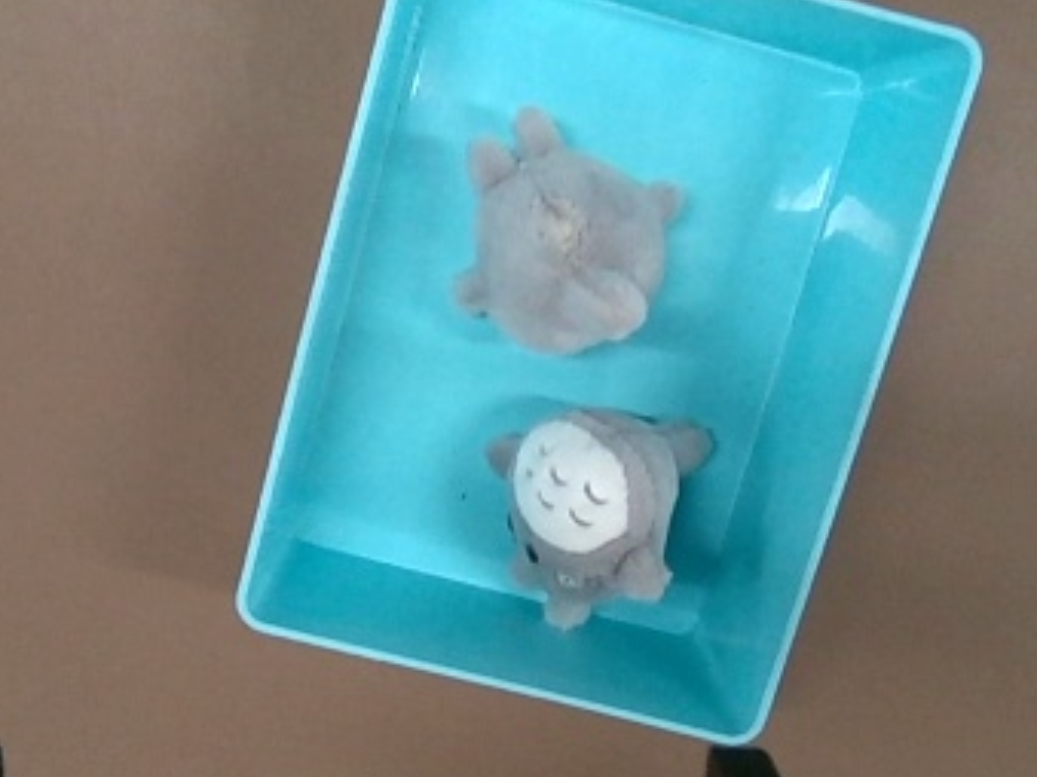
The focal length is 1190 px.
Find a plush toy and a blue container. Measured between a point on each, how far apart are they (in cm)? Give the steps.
Plush toy: at (564, 276), depth ≈ 51.9 cm
Blue container: at (802, 111), depth ≈ 58.5 cm
Offset in the image plane ≈ 15.3 cm
Depth offset = 58.5 − 51.9 = 6.6 cm
Distance = √(offset in the image plane² + depth offset²) = √(15.3² + 6.6²) = 16.7 cm
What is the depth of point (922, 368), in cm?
60.7
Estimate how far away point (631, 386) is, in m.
0.61
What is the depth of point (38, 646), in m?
0.63
